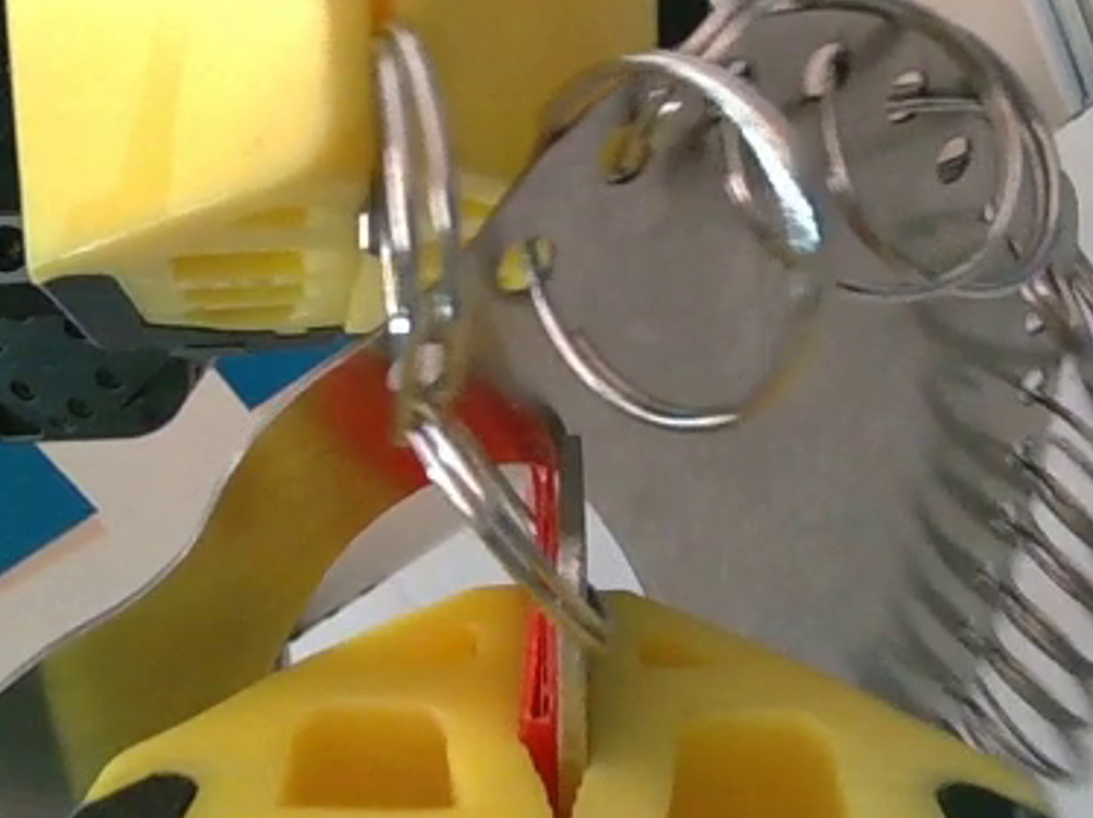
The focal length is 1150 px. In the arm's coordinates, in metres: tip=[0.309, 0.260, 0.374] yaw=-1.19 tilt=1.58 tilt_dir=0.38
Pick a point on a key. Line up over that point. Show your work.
Key: pixel (556, 638)
Spot straight below the gripper: (566, 650)
Gap right in the picture ≈ 0.005 m
Gap up in the picture ≈ -0.011 m
Picture right, in the arm's axes = (cos(yaw), sin(yaw)) = (cos(-1.19), sin(-1.19)) = (0.372, -0.928)
Picture up, in the arm's axes = (-sin(yaw), cos(yaw)) = (0.928, 0.372)
Move = gap right * picture right + gap up * picture up = 0.005 * (0.372, -0.928) + (-0.011) * (0.928, 0.372) = (-0.008, -0.009) m
Goal = tip + move = (0.309, 0.260) + (-0.008, -0.009) = (0.301, 0.251) m
Distance to move = sqrt((-0.008)^2 + (-0.009)^2) = 0.012 m
Lined up before the move (within 0.02 m)? 0.012 < 0.02, so yes
